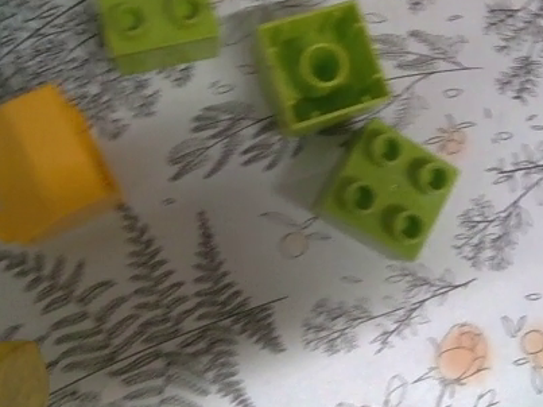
If this photo were mirrored left to right, would the light green lego at column 158, row 19 end up on the left half?
=> No
To tap the light green lego at column 158, row 19 on the edge nearest to the gripper, which edge should the gripper aim for, right or left as seen by the camera?
=> Right
